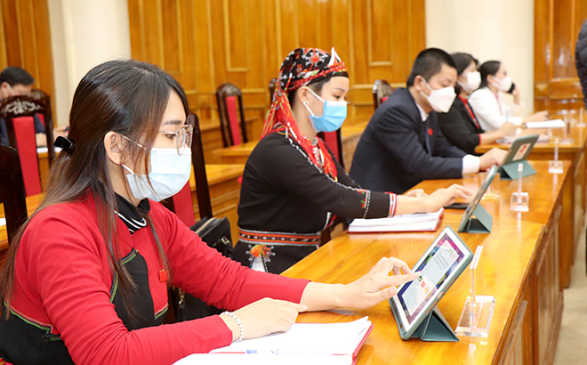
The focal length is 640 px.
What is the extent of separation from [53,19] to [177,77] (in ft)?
5.13

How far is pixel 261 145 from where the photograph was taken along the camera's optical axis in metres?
2.06

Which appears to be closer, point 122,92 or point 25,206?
point 122,92

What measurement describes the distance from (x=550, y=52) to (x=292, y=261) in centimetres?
509

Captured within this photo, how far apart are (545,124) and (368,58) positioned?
2.58m

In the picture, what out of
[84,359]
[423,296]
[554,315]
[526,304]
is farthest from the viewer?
[554,315]

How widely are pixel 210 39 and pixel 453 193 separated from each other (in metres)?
5.62

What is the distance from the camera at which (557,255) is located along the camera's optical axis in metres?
2.71

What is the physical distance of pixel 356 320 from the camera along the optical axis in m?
1.21

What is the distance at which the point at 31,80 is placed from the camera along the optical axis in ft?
16.9

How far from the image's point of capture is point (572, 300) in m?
3.24

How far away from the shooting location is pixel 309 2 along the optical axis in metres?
6.73

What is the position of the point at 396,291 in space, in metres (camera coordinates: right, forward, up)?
(0.20, 1.23, -0.21)

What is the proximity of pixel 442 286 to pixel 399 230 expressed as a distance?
87 cm

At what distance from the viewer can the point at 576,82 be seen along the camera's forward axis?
20.2 feet

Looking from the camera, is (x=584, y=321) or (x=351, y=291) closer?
(x=351, y=291)

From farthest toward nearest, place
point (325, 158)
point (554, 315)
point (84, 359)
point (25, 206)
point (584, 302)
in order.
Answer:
point (584, 302) → point (554, 315) → point (325, 158) → point (25, 206) → point (84, 359)

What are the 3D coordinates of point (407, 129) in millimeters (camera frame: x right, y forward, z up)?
(517, 2885, 239)

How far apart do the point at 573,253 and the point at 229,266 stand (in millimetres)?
2778

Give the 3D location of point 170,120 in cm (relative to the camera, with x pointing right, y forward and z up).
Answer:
(-23, 121, 12)

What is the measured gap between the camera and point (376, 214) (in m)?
2.00

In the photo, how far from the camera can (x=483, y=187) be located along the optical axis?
1.90 metres
